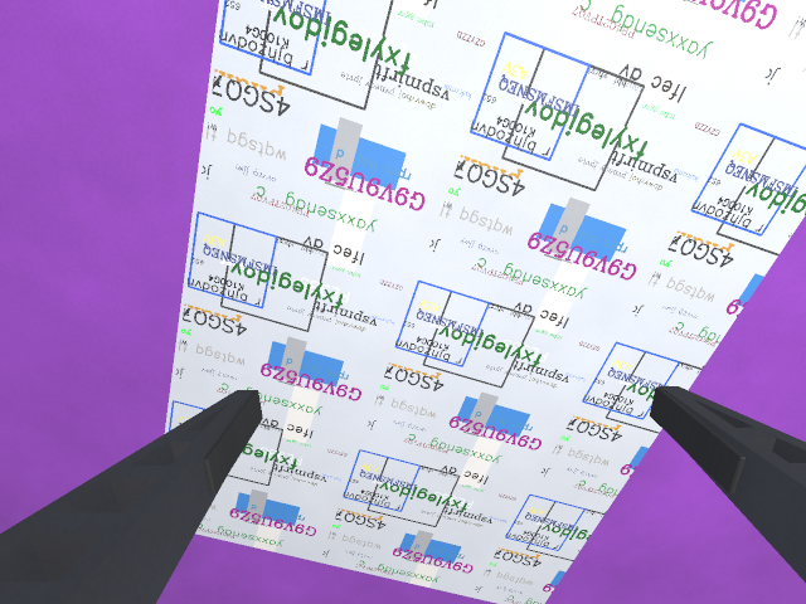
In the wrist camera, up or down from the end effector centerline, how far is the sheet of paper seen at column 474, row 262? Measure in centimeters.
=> 2.3 cm up
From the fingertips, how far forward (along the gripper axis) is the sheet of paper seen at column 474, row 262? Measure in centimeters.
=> 5.7 cm
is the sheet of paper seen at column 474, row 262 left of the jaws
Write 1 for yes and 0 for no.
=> 0
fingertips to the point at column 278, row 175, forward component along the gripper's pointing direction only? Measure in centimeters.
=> 5.6 cm
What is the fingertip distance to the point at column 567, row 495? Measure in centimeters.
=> 12.6 cm
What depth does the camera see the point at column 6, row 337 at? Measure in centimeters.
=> 15.1 cm
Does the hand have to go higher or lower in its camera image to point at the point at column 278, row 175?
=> Up
